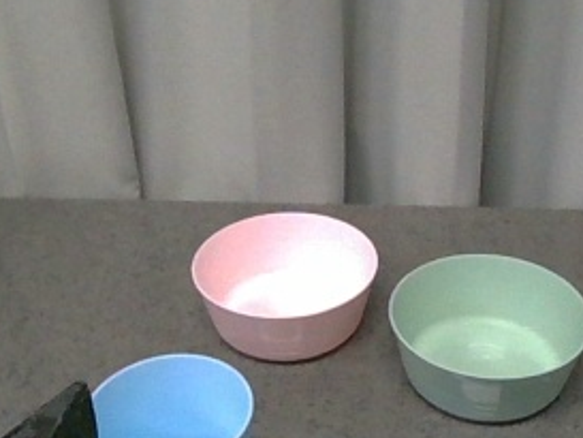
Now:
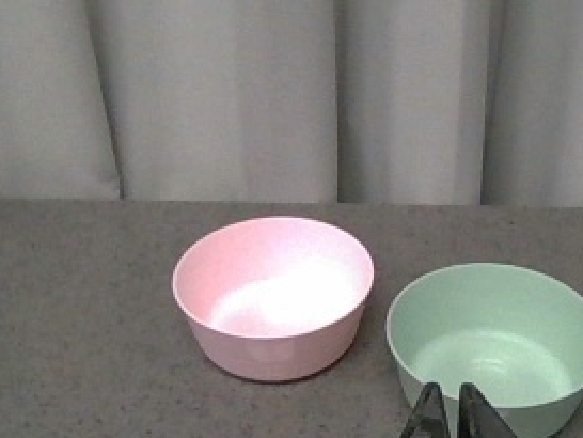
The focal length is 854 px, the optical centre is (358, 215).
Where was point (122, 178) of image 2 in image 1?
[143, 179]
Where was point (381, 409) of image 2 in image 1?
[383, 386]
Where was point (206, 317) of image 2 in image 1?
[222, 300]
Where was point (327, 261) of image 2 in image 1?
[335, 252]
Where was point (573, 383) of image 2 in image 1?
[559, 360]
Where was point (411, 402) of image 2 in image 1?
[412, 380]
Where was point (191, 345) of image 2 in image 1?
[207, 329]
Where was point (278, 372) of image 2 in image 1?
[289, 353]
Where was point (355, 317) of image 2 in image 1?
[360, 302]
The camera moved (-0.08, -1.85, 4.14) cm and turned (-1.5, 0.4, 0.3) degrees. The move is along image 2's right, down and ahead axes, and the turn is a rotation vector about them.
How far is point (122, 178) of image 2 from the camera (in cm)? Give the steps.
Match in image 1: (143, 179)
Lens distortion: small
With the camera's turn undone = (143, 179) rotated by (1.5, -0.4, -0.3) degrees = (136, 158)
Shift in y = 158 - 178 = -20 px
Pixels from centre = 158 - 215 = -57 px
Depth = (focal length * move down - pixels from centre * move ahead) / shift = (854 * (-1.85) - (-57) * 4.14) / (-20) = (-1579.9 - (-235.98)) / (-20) = -1343.92 / (-20) = 67.2 cm
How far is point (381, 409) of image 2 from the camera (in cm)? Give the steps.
Match in image 1: (383, 386)
Lens distortion: small
With the camera's turn undone = (383, 386) rotated by (1.5, -0.4, -0.3) degrees = (378, 363)
Shift in y = 363 - 409 = -46 px
Pixels from centre = 363 - 215 = 148 px
Depth = (focal length * move down - pixels from centre * move ahead) / shift = (854 * (-1.85) - 148 * 4.14) / (-46) = (-1579.9 - 612.72) / (-46) = -2192.62 / (-46) = 47.7 cm
